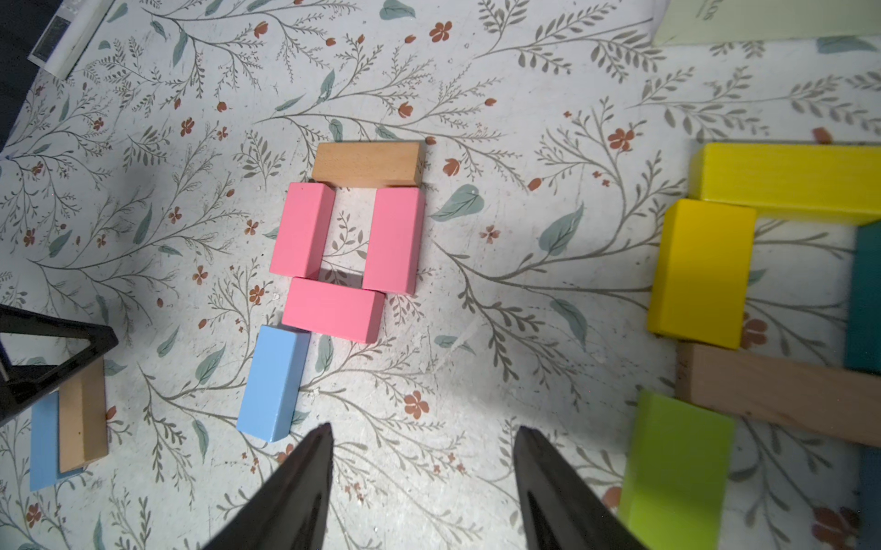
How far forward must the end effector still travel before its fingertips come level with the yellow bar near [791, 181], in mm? 77mm in the pointing direction.
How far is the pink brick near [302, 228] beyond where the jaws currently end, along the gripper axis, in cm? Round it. Approximately 13cm.
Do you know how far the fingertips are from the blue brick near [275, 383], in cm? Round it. It's 13cm.
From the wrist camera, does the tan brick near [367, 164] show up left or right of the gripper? Left.
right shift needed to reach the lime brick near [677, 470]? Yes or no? Yes
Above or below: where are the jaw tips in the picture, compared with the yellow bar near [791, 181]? In the picture, the jaw tips are below the yellow bar near [791, 181].
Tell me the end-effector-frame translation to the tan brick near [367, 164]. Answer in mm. Shift 41mm to the left, 56mm up and 146mm forward.
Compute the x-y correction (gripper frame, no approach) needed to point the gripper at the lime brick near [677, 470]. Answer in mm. It's 103mm to the right and 38mm down.
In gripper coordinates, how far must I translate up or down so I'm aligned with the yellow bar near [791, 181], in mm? The gripper should go 60mm up.
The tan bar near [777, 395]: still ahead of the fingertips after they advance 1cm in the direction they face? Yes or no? Yes
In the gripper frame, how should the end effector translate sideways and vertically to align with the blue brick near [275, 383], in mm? Move 94mm to the left and 54mm down.
